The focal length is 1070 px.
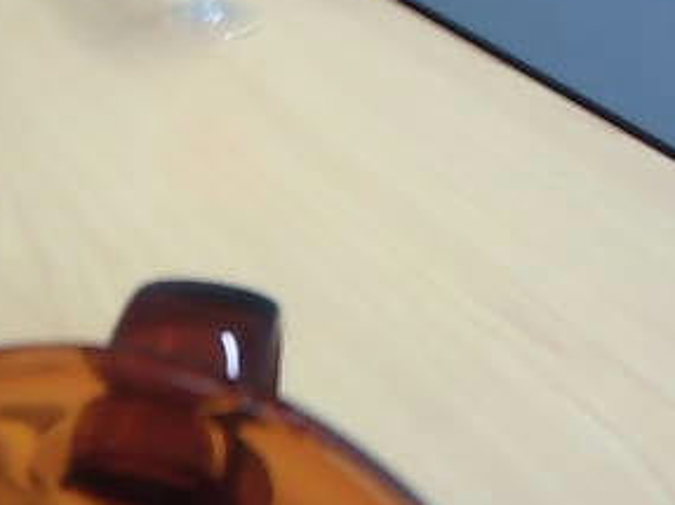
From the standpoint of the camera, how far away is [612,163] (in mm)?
664

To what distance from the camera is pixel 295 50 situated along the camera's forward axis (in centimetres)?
75.0

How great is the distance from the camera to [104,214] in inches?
22.23

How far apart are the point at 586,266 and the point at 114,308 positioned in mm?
244

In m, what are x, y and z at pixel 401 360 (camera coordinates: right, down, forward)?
(0.028, 0.049, 0.501)

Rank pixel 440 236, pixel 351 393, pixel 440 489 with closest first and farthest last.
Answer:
pixel 440 489 < pixel 351 393 < pixel 440 236

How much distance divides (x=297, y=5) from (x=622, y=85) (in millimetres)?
1364

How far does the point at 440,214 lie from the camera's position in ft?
1.97

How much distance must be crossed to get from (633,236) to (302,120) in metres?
0.20

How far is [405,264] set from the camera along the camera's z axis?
22.03 inches

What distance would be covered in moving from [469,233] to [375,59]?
20.7 centimetres

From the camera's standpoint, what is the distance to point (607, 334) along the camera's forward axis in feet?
1.75

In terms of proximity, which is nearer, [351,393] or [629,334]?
[351,393]

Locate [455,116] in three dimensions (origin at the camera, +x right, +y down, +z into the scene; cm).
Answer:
(7.5, -8.8, 69.5)

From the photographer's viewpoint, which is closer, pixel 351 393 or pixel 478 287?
pixel 351 393

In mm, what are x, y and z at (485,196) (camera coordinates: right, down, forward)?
(83, -32, 620)

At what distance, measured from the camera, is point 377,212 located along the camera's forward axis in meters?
0.59

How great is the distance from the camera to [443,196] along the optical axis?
61.5cm

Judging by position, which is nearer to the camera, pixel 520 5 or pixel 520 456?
pixel 520 456

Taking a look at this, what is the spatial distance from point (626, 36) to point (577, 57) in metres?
0.13

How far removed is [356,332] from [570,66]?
5.688ft

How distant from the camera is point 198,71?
2.328 feet

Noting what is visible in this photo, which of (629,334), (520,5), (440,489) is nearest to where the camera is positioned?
(440,489)
